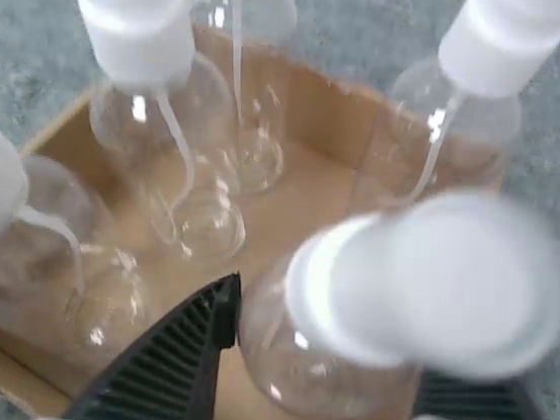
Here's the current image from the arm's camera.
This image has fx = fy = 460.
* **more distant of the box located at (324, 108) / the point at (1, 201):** box located at (324, 108)
